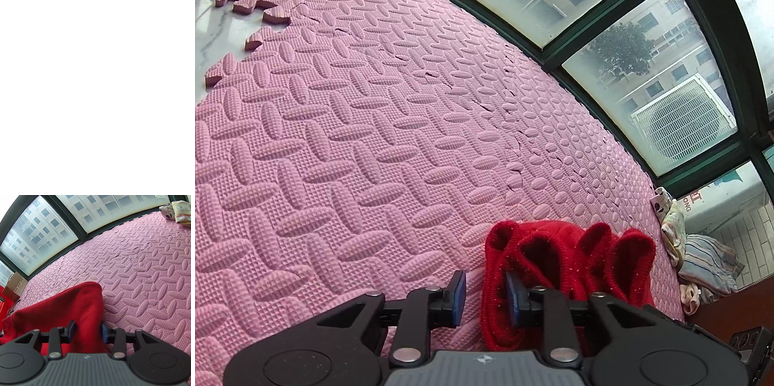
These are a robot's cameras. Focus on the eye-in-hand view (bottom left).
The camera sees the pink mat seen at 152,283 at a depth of 7 inches.
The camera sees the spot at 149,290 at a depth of 7 inches.
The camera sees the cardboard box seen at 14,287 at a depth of 26 inches.
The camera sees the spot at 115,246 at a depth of 13 inches.
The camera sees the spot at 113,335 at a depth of 4 inches.
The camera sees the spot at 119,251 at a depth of 12 inches.
